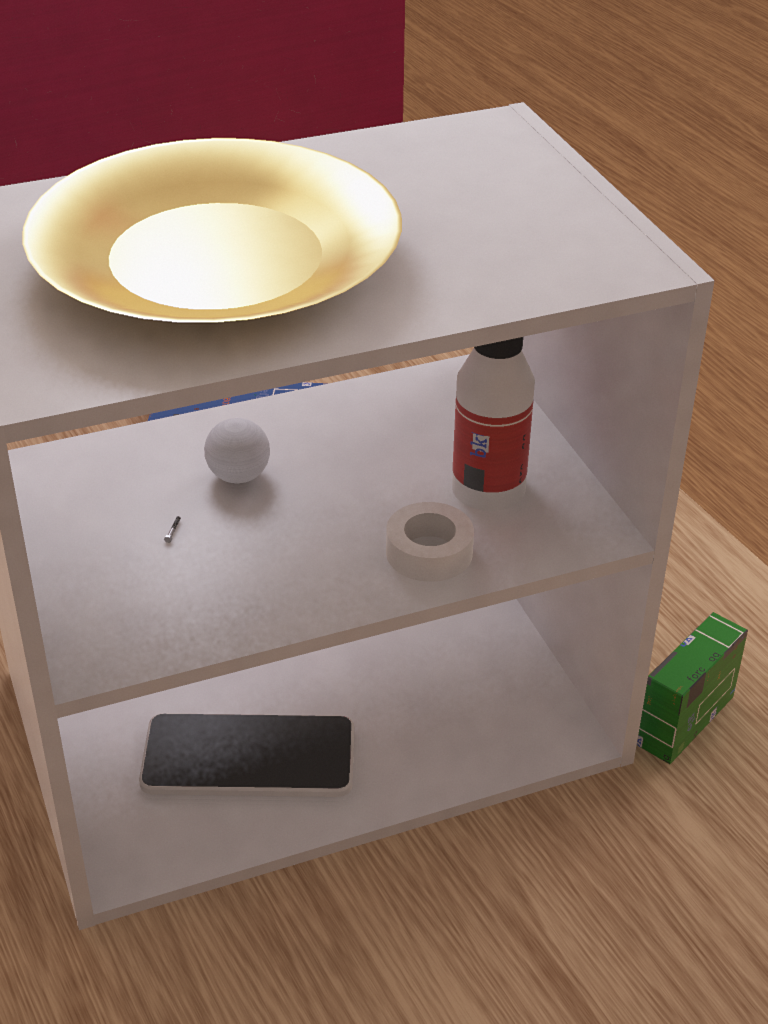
The bottle at pixel column 493, row 426 is at a depth of 93.4 centimetres.
Seen from the camera, the phone at pixel column 248, row 755 lies at a depth of 105.5 centimetres.
The plate at pixel column 212, row 230 appears at a camera distance of 86.0 centimetres.
In this image, the depth of point column 609, row 666 is roughly 105.3 centimetres.
Measured in 3D, the distance from the box at pixel column 691, row 687 to the phone at pixel column 248, row 755 is 30.9 centimetres.
Point column 572, row 502 sits 98.4 centimetres from the camera.
The estimated distance from the plate at pixel column 212, row 230 to point column 21, row 910 is 45.3 centimetres.
The distance from the camera to the box at pixel column 691, row 687 is 103.9 centimetres.
